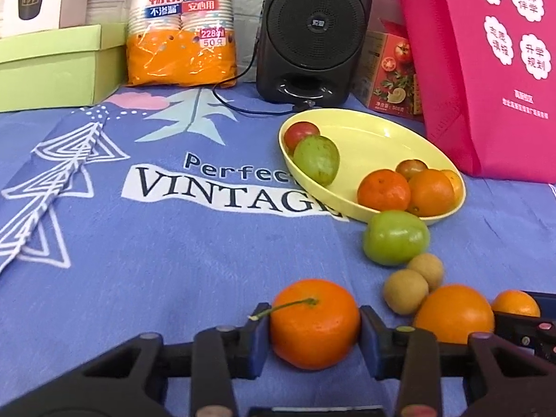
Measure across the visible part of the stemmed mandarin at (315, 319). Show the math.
Physical size ≈ 3.8 cm
Edge pixels: (315, 278), (315, 370)
Apparent size = 370 − 278 = 92 px
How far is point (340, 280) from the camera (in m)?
0.209
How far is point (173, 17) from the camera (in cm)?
34.7
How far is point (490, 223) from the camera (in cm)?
30.7
